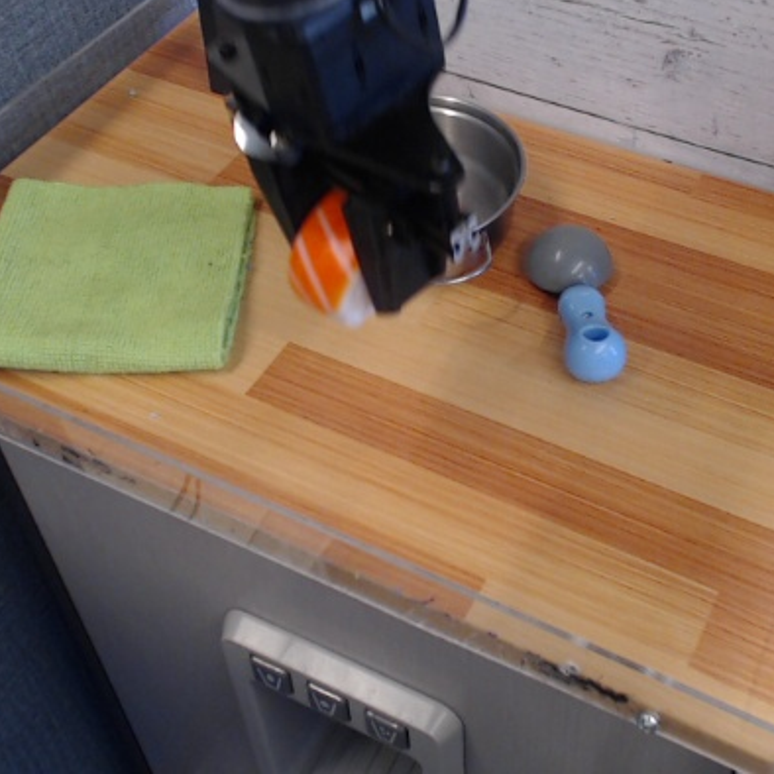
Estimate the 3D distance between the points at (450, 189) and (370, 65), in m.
0.040
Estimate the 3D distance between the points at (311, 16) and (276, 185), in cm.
8.0
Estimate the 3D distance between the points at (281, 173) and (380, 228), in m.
0.049
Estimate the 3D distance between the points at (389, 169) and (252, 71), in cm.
6.3
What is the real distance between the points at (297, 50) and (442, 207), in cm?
5.5
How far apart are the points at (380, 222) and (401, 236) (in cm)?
1.1
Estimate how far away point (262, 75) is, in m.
0.326
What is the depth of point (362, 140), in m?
0.321
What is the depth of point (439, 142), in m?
0.317
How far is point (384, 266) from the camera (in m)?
0.341
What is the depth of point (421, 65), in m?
0.336
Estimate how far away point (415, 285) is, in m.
0.368
